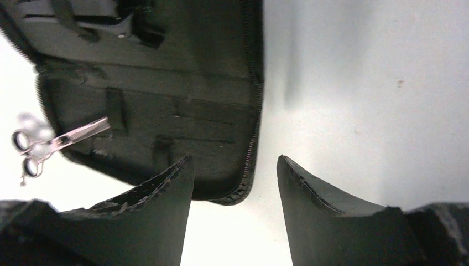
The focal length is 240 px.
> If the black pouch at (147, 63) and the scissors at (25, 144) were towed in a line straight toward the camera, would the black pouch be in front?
Yes
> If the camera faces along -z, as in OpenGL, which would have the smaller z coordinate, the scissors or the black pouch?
The scissors
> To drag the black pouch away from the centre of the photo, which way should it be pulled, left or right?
Left
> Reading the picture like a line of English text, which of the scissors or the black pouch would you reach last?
The black pouch
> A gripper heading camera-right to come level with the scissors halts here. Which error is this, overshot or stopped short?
Overshot
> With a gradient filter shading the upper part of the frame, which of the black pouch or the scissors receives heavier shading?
The black pouch
